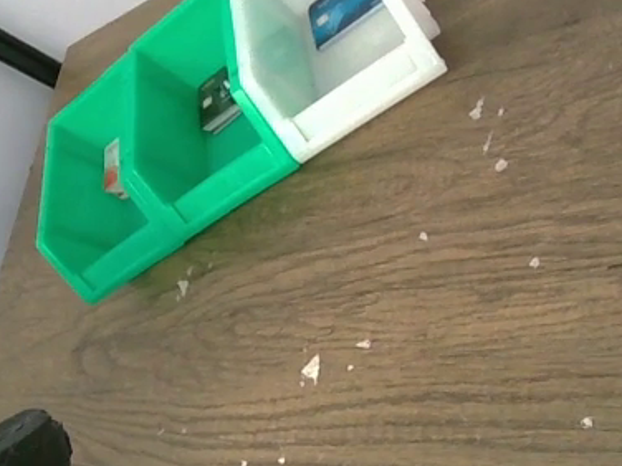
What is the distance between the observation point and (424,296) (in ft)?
1.24

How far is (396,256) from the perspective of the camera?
1.320 feet

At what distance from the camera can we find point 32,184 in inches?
31.79

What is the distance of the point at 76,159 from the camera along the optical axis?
0.62 metres

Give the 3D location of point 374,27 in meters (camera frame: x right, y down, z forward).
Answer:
(0.049, -0.156, 0.484)

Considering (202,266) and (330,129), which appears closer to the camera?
(330,129)

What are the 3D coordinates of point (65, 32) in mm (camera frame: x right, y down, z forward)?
(-321, -264, 862)

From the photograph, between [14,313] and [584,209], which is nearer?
[584,209]

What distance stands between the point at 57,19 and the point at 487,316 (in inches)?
28.32

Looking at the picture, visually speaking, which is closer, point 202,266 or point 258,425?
point 258,425

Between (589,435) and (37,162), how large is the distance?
72.9 centimetres

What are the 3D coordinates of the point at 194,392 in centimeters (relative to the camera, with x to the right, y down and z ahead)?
(-8.5, 11.7, 48.2)

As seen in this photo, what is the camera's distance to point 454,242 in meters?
0.38

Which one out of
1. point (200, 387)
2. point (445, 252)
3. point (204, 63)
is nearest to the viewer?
point (445, 252)

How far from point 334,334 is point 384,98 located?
156mm

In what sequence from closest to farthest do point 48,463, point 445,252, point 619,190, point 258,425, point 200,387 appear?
1. point 48,463
2. point 619,190
3. point 445,252
4. point 258,425
5. point 200,387

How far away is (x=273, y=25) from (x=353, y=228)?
0.585 feet

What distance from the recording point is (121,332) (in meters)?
0.57

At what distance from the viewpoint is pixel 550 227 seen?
0.34m

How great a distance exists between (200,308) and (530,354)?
272mm

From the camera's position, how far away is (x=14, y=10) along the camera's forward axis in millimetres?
834

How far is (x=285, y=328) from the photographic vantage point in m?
0.45

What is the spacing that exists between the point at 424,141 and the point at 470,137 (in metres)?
0.04
